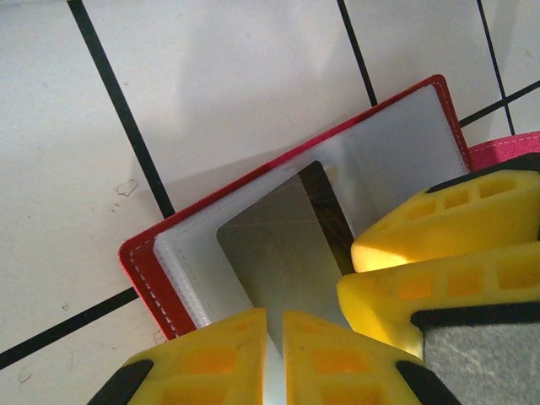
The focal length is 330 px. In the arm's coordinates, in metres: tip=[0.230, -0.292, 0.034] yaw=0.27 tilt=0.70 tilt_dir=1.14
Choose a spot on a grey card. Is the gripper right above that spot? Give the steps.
Grey card: pixel (278, 245)
Going straight down, the gripper lands at: (238, 306)
Offset right in the image ≈ 0.009 m
Offset up in the image ≈ 0.021 m
Image right, in the arm's axes = (cos(yaw), sin(yaw)) = (cos(0.27), sin(0.27)) = (0.964, 0.267)
Image up, in the arm's axes = (-sin(yaw), cos(yaw)) = (-0.267, 0.964)
Move = offset right · image right + offset up · image up = 0.009 · (0.964, 0.267) + 0.021 · (-0.267, 0.964) = (0.003, 0.023) m
Goal = tip + move = (0.230, -0.292) + (0.003, 0.023) = (0.233, -0.269) m
Distance to move = √(0.003² + 0.023²) = 0.023 m
Lined up (within 0.02 m)? 0.023 ≥ 0.02, so no
